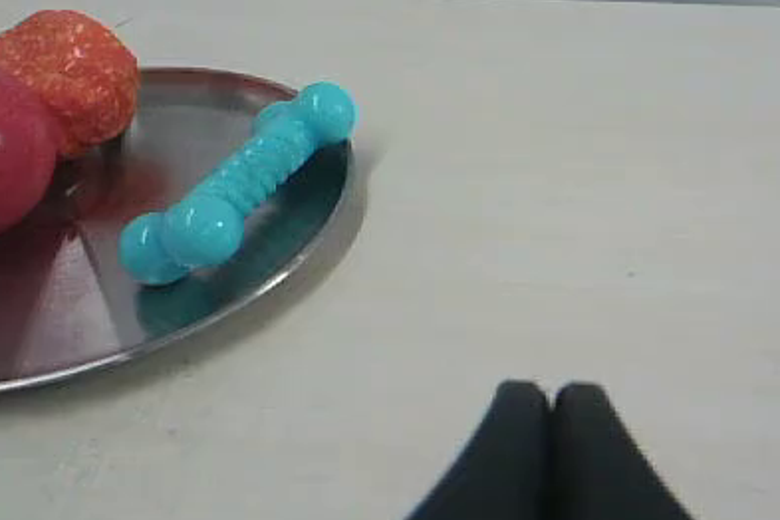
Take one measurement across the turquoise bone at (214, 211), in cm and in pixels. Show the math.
Real size ≈ 13.8 cm
Edge pixels: (134, 279), (349, 97)
Apparent size = sqrt((349 - 134)^2 + (279 - 97)^2) = 282 px
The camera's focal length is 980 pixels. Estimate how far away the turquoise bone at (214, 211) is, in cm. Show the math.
Depth = focal length * real size / apparent size = 980 * 13.8 / 282 = 48.0 cm
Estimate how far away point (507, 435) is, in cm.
10.0
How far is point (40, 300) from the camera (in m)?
0.418
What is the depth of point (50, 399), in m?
0.373
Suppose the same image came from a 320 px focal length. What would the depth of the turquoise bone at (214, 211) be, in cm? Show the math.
Depth = focal length * real size / apparent size = 320 * 13.8 / 282 = 15.7 cm
